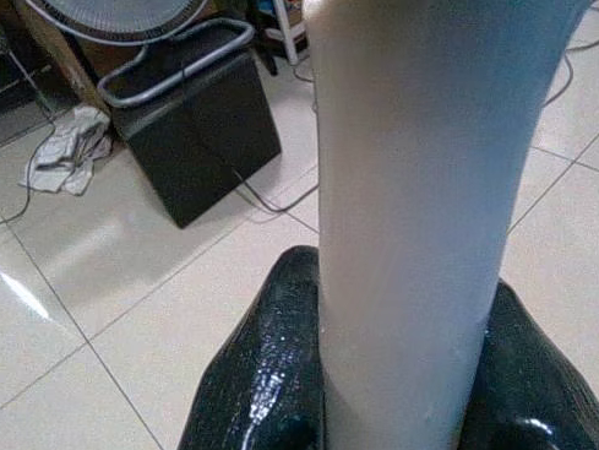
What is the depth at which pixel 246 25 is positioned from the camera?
121.3 cm

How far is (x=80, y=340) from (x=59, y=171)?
23.94 inches

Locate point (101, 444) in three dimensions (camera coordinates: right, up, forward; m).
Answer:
(-0.350, -0.389, 0.903)

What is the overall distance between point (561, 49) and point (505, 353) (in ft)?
0.121

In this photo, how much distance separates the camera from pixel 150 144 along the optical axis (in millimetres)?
1076

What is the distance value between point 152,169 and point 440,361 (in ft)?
3.632

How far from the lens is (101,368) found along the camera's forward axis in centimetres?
100.7

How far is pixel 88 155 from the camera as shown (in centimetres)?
148.6

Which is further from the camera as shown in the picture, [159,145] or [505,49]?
[159,145]

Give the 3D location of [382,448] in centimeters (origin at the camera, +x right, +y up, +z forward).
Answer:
(1.1, -2.9, 6.5)

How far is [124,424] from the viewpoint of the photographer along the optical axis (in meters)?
0.917

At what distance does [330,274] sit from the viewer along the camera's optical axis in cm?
6.0

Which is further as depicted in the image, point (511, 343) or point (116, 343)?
point (116, 343)

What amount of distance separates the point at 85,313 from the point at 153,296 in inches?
6.12

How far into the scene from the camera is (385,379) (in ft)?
0.195

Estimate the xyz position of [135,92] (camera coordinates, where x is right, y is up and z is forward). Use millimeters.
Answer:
(-357, 289, 1115)

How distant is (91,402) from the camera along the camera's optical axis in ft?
3.158

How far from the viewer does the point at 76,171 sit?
1.470 meters

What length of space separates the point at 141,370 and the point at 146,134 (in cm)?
47.7
